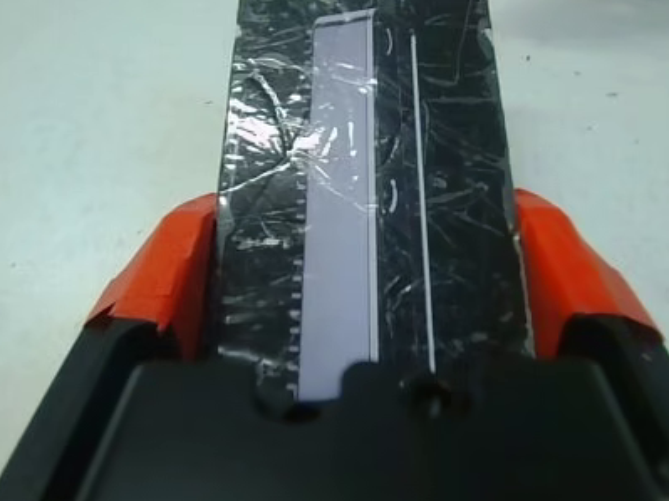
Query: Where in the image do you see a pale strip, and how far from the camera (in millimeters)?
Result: (344, 180), 111 mm
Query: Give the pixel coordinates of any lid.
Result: I can't see the lid here.
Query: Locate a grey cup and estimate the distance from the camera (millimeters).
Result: I don't see any grey cup in this image.
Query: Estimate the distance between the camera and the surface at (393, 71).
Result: 122 mm
